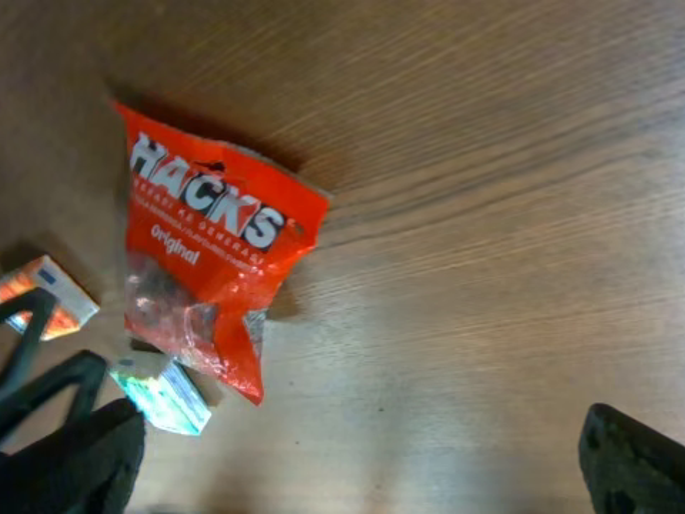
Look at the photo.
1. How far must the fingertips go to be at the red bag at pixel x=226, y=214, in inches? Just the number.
5.6
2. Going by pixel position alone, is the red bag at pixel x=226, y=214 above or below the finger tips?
above
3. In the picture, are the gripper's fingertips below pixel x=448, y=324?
yes
